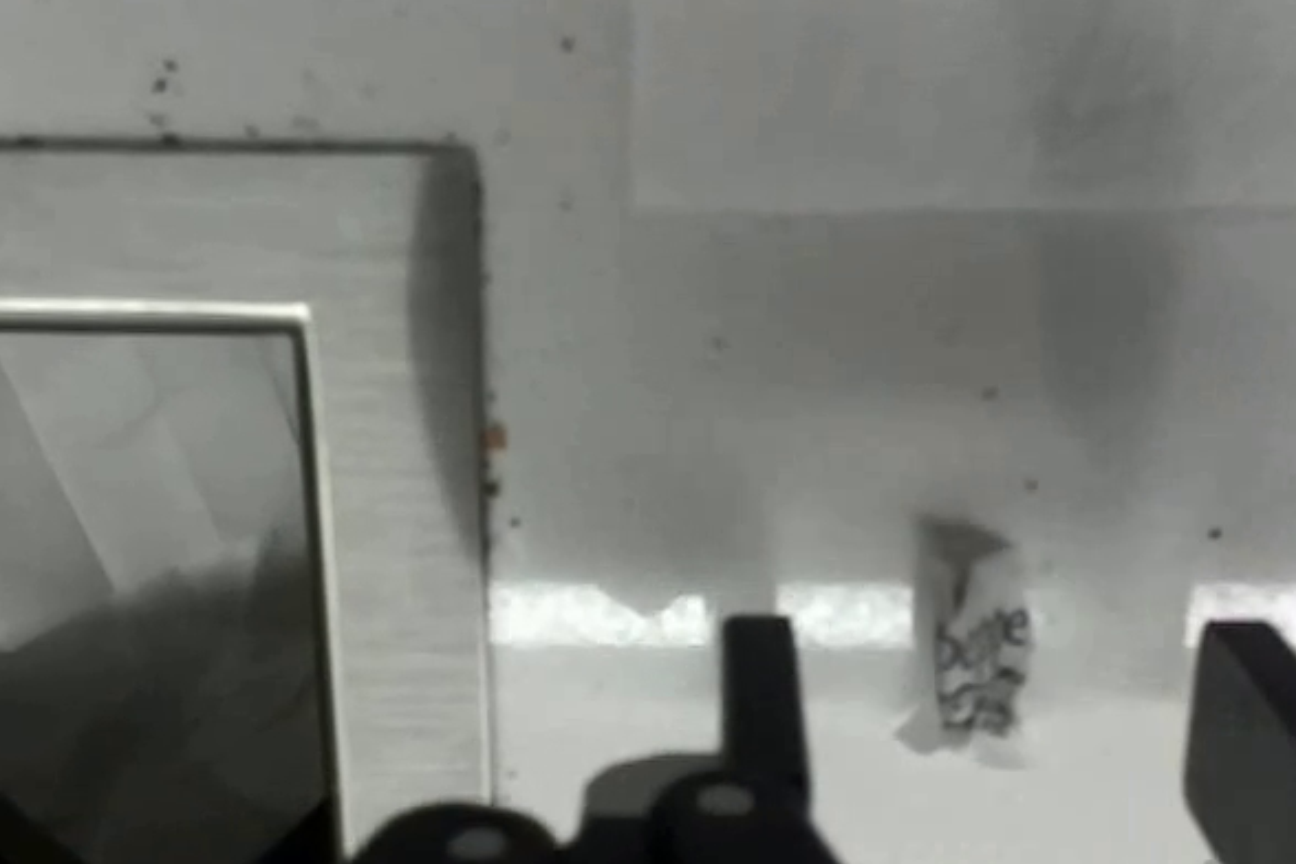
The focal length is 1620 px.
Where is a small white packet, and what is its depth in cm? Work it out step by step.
Position in the image: (981, 653)
Opposite edges: (912, 634), (1033, 644)
Apparent size = sqrt((1033 - 912)**2 + (644 - 634)**2) = 121 px
Real size ~ 1.4 cm
Depth = focal length * real size / apparent size = 1620 * 1.4 / 121 = 18.7 cm
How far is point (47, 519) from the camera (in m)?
0.361
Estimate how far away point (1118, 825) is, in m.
0.190
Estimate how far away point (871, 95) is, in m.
0.158
